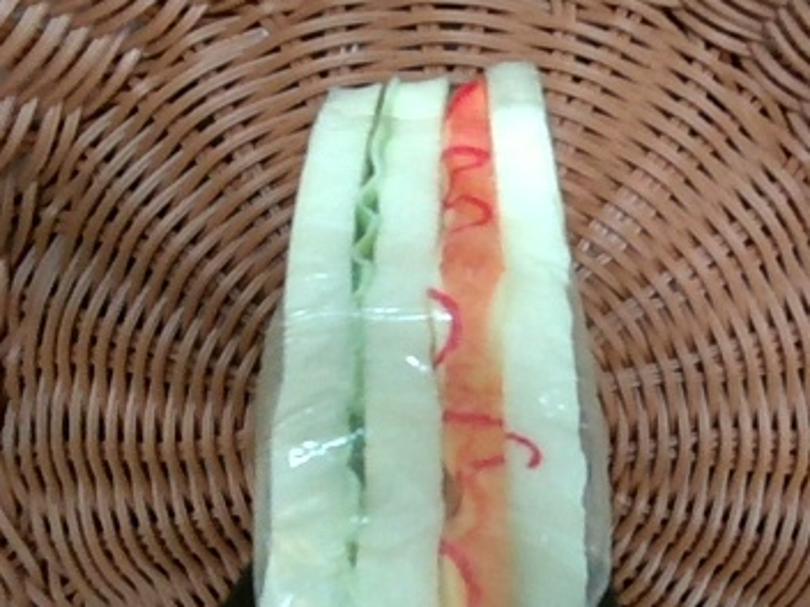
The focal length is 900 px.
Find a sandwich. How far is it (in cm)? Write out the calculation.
Position in the image: (429, 493)
Endpoints: (259, 454), (606, 472)
Size in pixels = √((606 - 259)² + (472 - 454)²) = 347 px
Physical size ≈ 5.6 cm
Depth = focal length · physical size / size in pixels = 900 · 5.6 / 347 = 14.5 cm
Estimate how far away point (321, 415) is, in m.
0.142
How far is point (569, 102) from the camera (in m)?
0.209
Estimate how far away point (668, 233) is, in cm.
21.1
